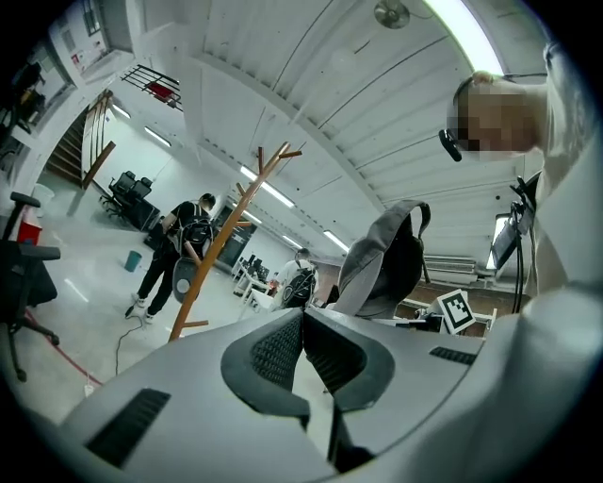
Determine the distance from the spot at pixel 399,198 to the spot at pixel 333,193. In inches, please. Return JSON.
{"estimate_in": 44.0}
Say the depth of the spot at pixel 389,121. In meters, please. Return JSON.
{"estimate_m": 1.029}
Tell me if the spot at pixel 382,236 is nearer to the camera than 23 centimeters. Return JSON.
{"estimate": true}
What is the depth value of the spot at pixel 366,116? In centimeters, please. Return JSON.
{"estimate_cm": 110.5}
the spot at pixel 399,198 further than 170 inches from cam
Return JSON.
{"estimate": false}
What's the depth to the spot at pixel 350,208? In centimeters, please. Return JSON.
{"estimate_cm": 259.7}
